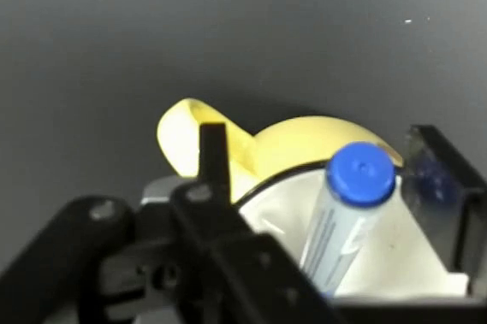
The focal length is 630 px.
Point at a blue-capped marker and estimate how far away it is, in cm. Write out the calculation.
Position in the image: (358, 190)
Opposite edges: (317, 200), (369, 230)
Size in the image = sqrt((369 - 317)**2 + (230 - 200)**2) = 60 px
Actual size ~ 1.6 cm
Depth = focal length * actual size / size in the image = 630 * 1.6 / 60 = 16.8 cm
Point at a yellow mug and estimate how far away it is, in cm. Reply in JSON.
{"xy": [300, 140], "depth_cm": 24.1}
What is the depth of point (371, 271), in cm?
19.8
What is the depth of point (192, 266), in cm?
11.1
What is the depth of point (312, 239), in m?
0.188
